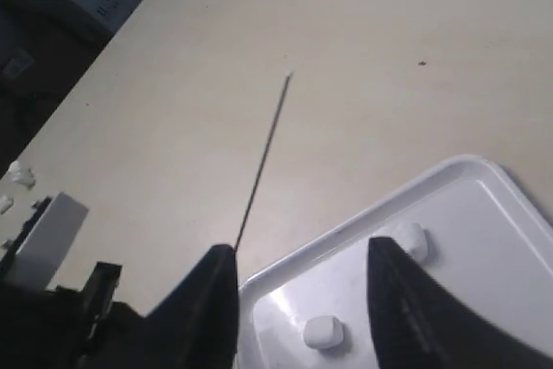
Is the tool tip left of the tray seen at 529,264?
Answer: Yep
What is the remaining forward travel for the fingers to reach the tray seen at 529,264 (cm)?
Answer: 19.0
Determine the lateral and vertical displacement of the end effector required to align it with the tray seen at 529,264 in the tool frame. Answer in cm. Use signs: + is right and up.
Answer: [16.7, -12.5]
